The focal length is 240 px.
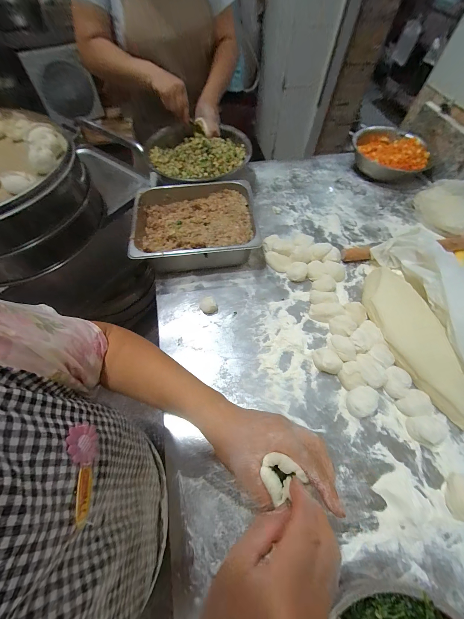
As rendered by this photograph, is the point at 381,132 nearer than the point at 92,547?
No

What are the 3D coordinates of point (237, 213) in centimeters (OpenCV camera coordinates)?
(1.5, -26.5, 66.0)

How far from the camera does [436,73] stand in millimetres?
788

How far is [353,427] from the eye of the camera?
0.462 meters

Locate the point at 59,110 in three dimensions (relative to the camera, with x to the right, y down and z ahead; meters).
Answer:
(-1.253, -1.446, 1.727)

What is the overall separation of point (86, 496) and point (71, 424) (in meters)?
0.068

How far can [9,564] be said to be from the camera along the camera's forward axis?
157mm

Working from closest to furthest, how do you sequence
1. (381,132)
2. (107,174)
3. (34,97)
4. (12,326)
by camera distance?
(12,326)
(381,132)
(107,174)
(34,97)

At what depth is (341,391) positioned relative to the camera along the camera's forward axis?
49.5cm

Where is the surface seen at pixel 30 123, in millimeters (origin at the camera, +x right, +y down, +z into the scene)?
(-568, -524, 671)

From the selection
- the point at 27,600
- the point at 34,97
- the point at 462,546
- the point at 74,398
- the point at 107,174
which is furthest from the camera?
the point at 34,97

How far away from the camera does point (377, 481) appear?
0.421 meters

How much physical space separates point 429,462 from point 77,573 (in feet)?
1.779

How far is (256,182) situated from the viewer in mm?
854

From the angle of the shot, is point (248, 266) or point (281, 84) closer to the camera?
point (248, 266)

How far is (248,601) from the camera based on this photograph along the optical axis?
0.514ft

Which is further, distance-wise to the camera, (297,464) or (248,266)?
(248,266)

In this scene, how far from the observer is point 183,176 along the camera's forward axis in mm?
711

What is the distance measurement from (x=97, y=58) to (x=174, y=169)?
47.3 cm

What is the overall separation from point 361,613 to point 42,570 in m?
0.381

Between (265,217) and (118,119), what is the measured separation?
61.31 inches

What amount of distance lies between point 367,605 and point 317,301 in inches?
19.41

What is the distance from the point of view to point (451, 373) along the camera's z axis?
0.482 metres
